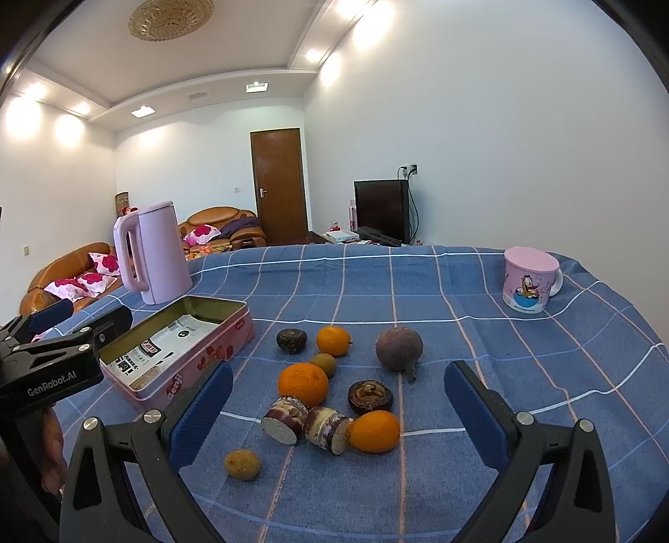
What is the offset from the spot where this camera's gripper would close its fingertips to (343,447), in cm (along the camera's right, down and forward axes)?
(0.4, 8.7, 4.2)

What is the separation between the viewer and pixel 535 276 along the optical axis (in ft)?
0.989

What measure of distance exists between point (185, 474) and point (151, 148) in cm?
491.9

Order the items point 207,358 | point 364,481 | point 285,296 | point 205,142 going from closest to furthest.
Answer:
1. point 364,481
2. point 207,358
3. point 285,296
4. point 205,142

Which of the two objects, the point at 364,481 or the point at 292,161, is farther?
the point at 292,161

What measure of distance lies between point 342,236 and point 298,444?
7.264 feet

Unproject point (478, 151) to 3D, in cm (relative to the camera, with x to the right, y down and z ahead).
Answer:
(73.6, -71.3, 105.8)

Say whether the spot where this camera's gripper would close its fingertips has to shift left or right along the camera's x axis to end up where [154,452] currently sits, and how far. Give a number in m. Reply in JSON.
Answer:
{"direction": "left", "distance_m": 0.050}

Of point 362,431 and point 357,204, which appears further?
point 357,204

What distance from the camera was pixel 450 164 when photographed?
127.6 cm

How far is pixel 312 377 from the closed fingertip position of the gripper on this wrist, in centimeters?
10.1

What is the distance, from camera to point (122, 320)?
0.417 ft

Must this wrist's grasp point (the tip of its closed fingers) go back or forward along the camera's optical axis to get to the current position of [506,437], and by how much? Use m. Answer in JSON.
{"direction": "back", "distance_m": 0.075}

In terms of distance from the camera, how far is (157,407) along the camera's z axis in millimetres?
183

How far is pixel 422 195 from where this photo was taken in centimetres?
160.6

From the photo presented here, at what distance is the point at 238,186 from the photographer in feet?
12.662

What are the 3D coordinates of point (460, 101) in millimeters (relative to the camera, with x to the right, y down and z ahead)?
(683, -1035, 1022)

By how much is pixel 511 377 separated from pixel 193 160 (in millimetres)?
4689

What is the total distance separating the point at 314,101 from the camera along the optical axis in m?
3.138

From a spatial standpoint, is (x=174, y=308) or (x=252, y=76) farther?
(x=252, y=76)

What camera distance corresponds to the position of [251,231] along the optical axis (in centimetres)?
333.0

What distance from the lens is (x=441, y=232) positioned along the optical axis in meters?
1.515

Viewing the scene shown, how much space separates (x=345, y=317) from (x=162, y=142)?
4.757 m

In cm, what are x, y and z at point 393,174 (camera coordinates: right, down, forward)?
(44.4, -90.0, 186.8)

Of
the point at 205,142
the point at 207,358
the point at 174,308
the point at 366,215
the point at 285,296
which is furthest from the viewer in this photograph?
the point at 205,142

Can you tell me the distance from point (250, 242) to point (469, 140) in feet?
9.477

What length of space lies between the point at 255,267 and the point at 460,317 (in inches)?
16.14
